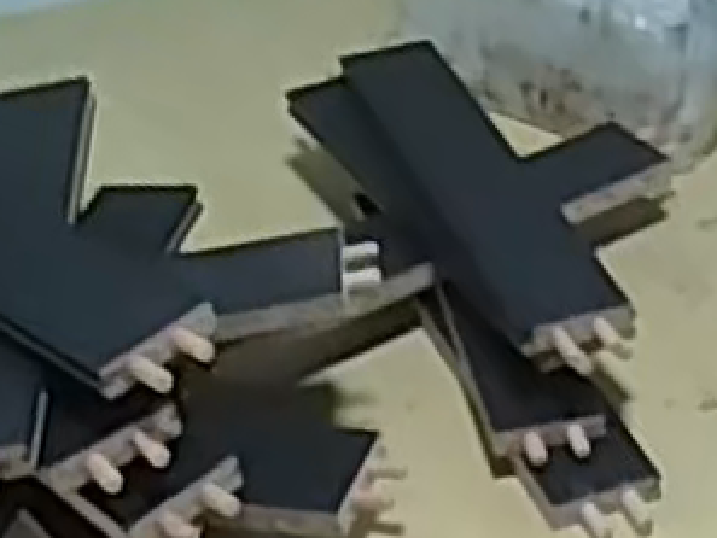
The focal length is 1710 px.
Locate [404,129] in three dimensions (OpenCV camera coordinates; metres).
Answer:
(0.025, -0.075, 0.932)

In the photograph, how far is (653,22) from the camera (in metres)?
0.966

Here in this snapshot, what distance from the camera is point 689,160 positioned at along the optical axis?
3.237ft

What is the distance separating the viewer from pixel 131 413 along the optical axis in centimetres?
67.5

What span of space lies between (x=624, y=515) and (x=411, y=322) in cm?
18.3

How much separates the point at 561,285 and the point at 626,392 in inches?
2.66

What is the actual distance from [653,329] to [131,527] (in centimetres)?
32.1

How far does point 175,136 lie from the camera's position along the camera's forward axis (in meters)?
1.035

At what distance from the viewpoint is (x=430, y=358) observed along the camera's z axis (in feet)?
2.885

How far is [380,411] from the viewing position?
850 mm

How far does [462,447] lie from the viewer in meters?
0.820

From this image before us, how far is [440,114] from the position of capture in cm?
93.4

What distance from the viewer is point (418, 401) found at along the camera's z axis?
0.854 metres

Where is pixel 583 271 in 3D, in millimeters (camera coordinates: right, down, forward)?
(109, 1, 830)

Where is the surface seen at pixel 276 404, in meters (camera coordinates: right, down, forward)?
(-0.041, 0.068, 0.862)
